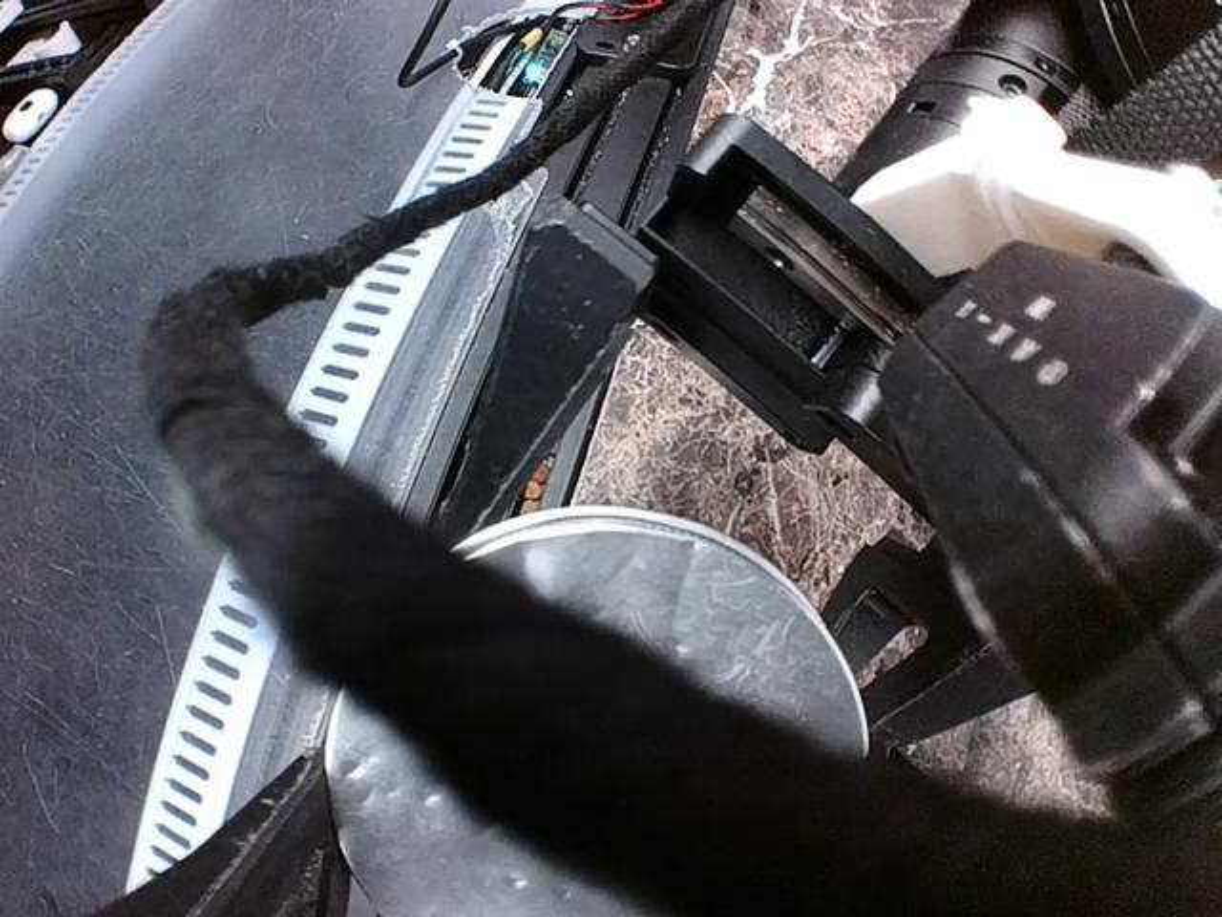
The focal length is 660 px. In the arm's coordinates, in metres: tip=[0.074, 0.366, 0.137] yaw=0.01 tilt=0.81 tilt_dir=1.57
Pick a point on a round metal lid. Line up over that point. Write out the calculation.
Round metal lid: pixel (663, 581)
Going straight down, the gripper lands at: (595, 743)
Gap right in the image ≈ 0.010 m
Gap up in the image ≈ 0.032 m
Image right, in the arm's axes = (cos(yaw), sin(yaw)) = (cos(0.01), sin(0.01)) = (1.000, 0.010)
Image up, in the arm's axes = (-sin(yaw), cos(yaw)) = (-0.010, 1.000)
Move = gap right × image right + gap up × image up = 0.010 × (1.000, 0.010) + 0.032 × (-0.010, 1.000) = (0.010, 0.032) m
New position = tip + move = (0.074, 0.366) + (0.010, 0.032) = (0.084, 0.398) m
Length of the move = √(0.010² + 0.032²) = 0.034 m
Lined up before moving (within 0.02 m)? 0.034 ≥ 0.02, so no
